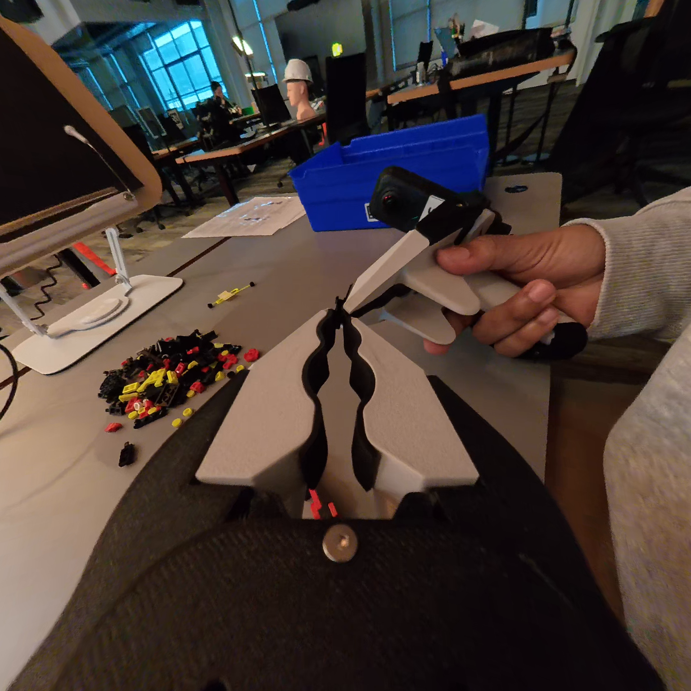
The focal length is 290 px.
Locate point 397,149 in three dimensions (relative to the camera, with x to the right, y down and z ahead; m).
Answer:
(0.101, -0.378, 0.559)

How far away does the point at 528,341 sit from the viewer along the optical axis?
0.646 feet

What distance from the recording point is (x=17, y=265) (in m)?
0.313

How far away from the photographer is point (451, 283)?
0.166m

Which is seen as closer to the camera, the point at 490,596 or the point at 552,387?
the point at 490,596

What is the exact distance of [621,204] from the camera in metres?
1.705

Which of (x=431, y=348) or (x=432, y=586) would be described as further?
(x=431, y=348)

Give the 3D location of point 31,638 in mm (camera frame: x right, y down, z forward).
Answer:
(-182, 170, 168)

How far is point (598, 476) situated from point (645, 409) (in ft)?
0.155

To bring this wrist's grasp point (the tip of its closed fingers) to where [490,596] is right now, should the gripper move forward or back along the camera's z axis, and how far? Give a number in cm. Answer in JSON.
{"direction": "back", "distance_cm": 10.8}

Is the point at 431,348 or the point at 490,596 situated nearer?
the point at 490,596

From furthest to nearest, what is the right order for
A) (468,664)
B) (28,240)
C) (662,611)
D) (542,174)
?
(542,174)
(28,240)
(662,611)
(468,664)

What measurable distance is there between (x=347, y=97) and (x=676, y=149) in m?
2.345

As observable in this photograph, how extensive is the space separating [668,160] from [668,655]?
124.91 inches

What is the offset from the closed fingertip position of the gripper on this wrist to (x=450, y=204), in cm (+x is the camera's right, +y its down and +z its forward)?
(6.4, -7.1, 2.3)

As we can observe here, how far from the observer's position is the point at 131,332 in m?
0.409

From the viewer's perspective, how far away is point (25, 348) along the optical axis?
1.414 ft

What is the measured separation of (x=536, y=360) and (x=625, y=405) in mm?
61

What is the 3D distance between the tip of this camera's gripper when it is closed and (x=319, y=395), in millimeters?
120

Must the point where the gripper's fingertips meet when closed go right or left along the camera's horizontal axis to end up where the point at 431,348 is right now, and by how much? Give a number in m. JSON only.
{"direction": "right", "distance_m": 0.062}

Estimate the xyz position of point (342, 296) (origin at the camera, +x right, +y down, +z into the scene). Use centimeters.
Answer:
(-0.3, -6.2, 36.4)

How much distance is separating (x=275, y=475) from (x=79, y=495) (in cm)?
27.3

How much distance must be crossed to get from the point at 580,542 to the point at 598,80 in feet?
8.606

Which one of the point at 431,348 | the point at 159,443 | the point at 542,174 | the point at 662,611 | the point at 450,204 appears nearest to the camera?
the point at 662,611

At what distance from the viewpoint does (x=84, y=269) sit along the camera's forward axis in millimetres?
1648

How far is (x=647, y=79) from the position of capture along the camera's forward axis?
1554 millimetres

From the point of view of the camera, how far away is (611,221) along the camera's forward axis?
18.9cm
